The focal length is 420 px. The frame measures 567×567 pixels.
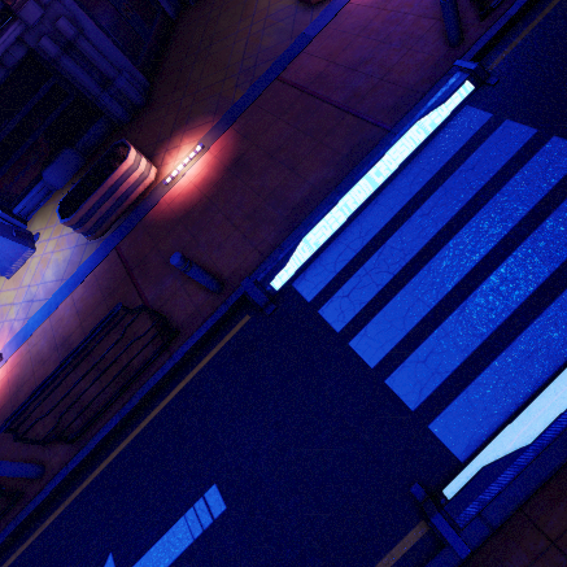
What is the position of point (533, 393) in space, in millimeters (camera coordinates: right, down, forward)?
(2556, 1121, 4258)

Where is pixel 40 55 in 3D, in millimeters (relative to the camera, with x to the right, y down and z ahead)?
(-5712, -5385, 9666)

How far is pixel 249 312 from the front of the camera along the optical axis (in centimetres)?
659

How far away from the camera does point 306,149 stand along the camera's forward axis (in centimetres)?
727

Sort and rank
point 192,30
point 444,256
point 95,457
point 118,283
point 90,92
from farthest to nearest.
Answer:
point 192,30 > point 90,92 > point 118,283 > point 95,457 > point 444,256

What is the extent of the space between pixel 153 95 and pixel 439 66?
793 cm

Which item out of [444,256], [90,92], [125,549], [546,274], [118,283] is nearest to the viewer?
[546,274]

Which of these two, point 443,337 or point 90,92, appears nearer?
point 443,337

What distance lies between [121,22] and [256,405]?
36.4 feet

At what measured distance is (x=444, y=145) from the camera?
6092 mm

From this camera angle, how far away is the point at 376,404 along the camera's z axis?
5.00m

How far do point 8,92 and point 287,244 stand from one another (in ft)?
28.7

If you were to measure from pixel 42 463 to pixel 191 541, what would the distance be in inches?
135

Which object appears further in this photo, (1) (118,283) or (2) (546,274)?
(1) (118,283)

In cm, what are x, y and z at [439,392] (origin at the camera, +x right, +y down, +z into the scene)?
(176, 123, 471)

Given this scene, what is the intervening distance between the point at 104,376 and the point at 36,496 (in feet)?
6.91

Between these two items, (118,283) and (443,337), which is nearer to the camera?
(443,337)

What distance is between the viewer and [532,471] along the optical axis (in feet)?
12.6

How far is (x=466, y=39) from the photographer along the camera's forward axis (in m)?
6.51

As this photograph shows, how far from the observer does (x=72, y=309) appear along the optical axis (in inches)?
346

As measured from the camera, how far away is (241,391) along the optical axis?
238 inches

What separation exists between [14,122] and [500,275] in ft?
38.3

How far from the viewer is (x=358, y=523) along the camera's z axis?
15.0 ft
